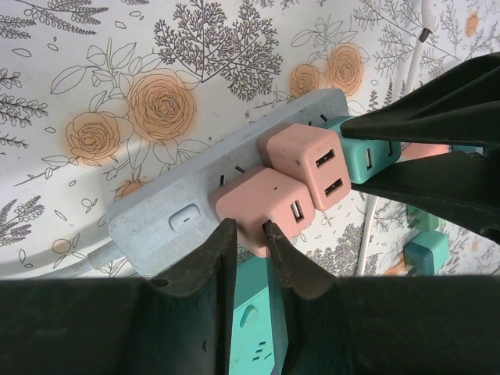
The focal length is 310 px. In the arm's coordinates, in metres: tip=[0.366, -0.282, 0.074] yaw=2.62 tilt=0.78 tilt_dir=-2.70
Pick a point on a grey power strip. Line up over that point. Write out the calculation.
Grey power strip: at (176, 205)
Going straight down, the gripper lands at: (249, 226)
Gap right in the image ~ -0.025 m
Gap up in the image ~ 0.003 m
Image right, in the arm's axes = (cos(yaw), sin(yaw)) = (cos(2.62), sin(2.62)) = (-0.867, 0.498)
Image up, in the arm's axes = (-sin(yaw), cos(yaw)) = (-0.498, -0.867)
Move = gap right * image right + gap up * image up = -0.025 * (-0.867, 0.498) + 0.003 * (-0.498, -0.867) = (0.020, -0.015) m
Goal = tip + move = (0.366, -0.282) + (0.020, -0.015) = (0.386, -0.297) m
Length of the move = sqrt(0.020**2 + (-0.015)**2) = 0.025 m
Lined up before moving (within 0.02 m)? 0.025 >= 0.02, so no
